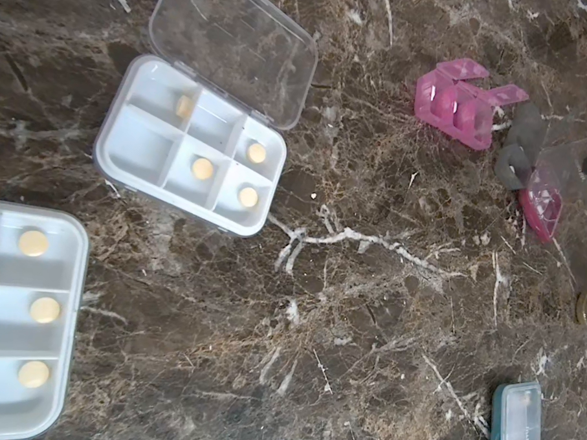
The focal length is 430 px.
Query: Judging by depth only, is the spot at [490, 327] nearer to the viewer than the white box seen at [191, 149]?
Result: no
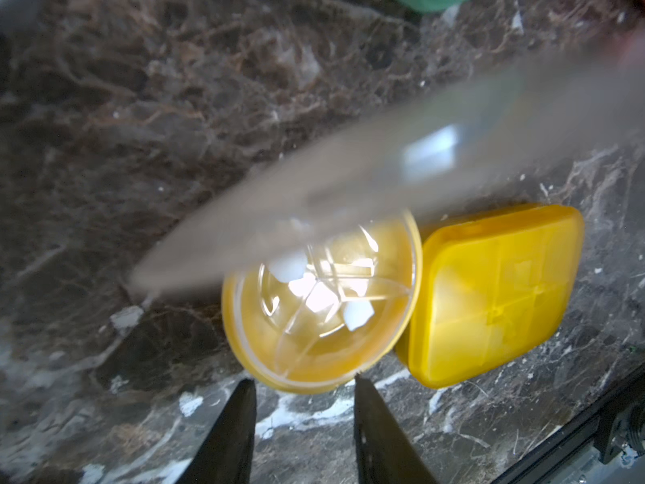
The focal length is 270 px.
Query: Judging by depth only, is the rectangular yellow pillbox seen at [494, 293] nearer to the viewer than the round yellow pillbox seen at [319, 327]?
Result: no
